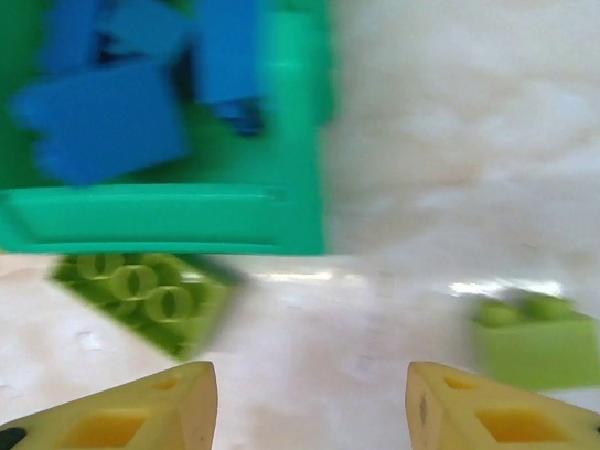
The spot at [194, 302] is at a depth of 16 cm.
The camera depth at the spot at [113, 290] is 16 cm.
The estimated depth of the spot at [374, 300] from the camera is 16 cm.
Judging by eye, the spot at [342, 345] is 16 cm from the camera.
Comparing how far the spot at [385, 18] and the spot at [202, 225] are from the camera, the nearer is the spot at [202, 225].
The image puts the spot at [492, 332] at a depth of 13 cm.
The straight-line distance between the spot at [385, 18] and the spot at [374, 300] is 11 cm.
